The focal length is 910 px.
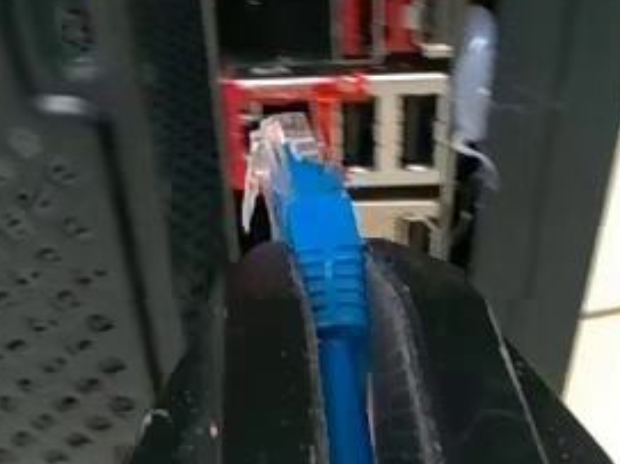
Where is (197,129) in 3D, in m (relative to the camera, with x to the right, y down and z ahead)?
(-0.017, -0.015, 0.133)

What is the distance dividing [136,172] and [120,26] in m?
0.024

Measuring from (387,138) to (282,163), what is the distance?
0.075 ft

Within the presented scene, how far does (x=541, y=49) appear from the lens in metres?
0.125

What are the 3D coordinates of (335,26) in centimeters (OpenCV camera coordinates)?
(0.3, -2.9, 12.5)

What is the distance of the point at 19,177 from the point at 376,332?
0.073 meters

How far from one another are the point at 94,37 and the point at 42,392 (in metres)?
0.074

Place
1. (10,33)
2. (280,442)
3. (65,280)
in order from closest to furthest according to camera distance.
1. (280,442)
2. (10,33)
3. (65,280)

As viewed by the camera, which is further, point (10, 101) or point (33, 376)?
point (33, 376)

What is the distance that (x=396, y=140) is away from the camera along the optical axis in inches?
5.37

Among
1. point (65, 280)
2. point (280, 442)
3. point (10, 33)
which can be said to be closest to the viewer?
point (280, 442)

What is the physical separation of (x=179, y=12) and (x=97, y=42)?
12mm

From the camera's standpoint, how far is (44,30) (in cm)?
11.9

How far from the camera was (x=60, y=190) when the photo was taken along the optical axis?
13.4cm

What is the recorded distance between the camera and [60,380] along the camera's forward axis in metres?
0.162

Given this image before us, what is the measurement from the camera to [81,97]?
125 millimetres

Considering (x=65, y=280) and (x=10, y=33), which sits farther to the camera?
(x=65, y=280)

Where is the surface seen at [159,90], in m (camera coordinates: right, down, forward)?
(-0.021, -0.020, 0.127)

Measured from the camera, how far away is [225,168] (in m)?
0.136

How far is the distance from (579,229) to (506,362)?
0.253 feet

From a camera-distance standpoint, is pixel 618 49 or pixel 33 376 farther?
pixel 33 376

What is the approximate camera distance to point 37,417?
168mm

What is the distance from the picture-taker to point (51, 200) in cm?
13.6
